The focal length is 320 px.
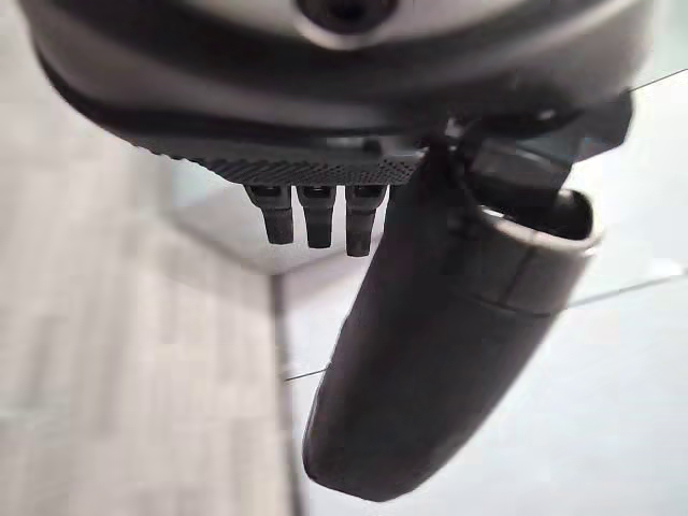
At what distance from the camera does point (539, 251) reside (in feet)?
0.196

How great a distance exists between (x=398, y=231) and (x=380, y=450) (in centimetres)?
7.6

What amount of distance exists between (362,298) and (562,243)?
0.052 meters

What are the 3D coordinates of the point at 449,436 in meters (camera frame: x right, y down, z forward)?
(0.031, 0.050, 0.096)

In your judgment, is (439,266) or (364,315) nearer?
(439,266)

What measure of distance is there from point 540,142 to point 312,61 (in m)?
0.038

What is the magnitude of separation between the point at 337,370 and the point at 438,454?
4.0 cm

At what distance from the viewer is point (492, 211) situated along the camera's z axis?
6.1cm

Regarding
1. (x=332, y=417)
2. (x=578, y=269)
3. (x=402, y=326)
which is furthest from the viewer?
(x=332, y=417)

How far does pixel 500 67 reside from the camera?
0.042 meters

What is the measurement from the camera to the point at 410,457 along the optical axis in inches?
4.08

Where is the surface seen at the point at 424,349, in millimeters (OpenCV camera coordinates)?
(20, 20, 82)

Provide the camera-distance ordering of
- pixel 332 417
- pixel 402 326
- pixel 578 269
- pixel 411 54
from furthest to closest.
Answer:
1. pixel 332 417
2. pixel 402 326
3. pixel 578 269
4. pixel 411 54

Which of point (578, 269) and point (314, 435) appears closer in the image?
point (578, 269)

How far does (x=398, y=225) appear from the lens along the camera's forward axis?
75 mm

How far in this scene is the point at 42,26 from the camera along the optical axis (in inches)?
1.74

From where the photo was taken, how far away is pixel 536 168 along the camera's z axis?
0.055 metres

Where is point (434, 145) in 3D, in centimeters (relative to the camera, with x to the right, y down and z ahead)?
(1.6, -2.2, 5.8)

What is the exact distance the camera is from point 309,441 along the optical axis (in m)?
0.131

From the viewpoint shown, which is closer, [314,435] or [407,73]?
[407,73]

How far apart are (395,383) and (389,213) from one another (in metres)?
0.048

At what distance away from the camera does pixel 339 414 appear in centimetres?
11.0

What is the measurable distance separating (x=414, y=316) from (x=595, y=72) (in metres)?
0.055
